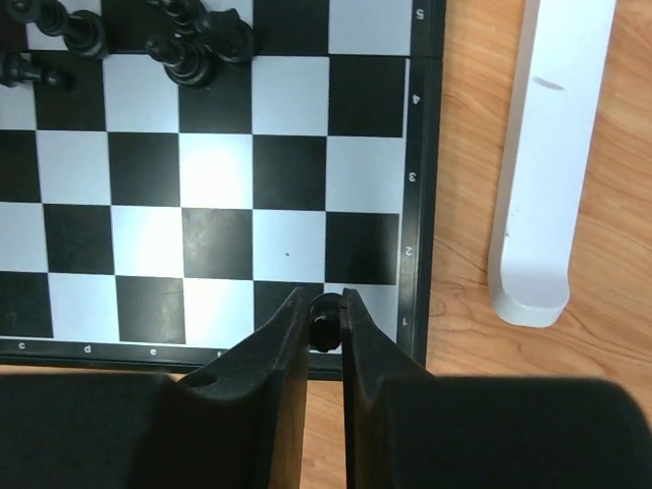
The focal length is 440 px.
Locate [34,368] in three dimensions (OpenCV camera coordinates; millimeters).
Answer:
(-143, 61, 220)

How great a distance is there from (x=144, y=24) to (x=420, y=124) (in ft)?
0.40

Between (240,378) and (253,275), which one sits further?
(253,275)

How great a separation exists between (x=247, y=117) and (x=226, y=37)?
0.03m

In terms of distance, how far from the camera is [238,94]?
18.4cm

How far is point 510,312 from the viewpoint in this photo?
0.590ft

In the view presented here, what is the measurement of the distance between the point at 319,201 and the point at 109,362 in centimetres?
12.5

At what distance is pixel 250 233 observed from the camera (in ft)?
0.64

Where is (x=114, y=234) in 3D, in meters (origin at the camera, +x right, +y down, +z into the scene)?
(-0.094, -0.004, 0.199)

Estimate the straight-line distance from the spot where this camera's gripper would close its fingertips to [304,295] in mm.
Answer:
14

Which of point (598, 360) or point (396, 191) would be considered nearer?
point (396, 191)

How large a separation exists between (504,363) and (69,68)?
23.7 cm

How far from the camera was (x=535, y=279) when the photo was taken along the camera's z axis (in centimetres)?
18.1

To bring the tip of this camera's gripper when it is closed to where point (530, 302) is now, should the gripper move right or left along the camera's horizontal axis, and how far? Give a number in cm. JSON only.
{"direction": "right", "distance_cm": 8.3}

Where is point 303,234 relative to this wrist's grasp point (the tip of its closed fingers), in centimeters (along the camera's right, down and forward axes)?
(-1.0, -2.3, 4.2)

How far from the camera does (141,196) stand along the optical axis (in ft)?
0.64

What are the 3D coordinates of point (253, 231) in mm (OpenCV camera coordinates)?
(-32, -6, 193)

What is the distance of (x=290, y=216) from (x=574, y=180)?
119mm

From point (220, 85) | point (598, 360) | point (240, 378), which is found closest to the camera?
point (240, 378)

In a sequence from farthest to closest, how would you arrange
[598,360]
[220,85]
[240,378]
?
1. [598,360]
2. [220,85]
3. [240,378]

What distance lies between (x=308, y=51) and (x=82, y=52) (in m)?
0.09

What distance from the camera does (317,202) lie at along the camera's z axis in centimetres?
18.9

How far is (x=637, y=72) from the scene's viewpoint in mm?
184

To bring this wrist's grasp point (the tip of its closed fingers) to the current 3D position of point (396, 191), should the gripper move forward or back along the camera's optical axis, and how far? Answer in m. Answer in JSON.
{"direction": "forward", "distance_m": 0.036}

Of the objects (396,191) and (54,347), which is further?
(54,347)

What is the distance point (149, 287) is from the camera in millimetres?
201

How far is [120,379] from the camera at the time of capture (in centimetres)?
3.4
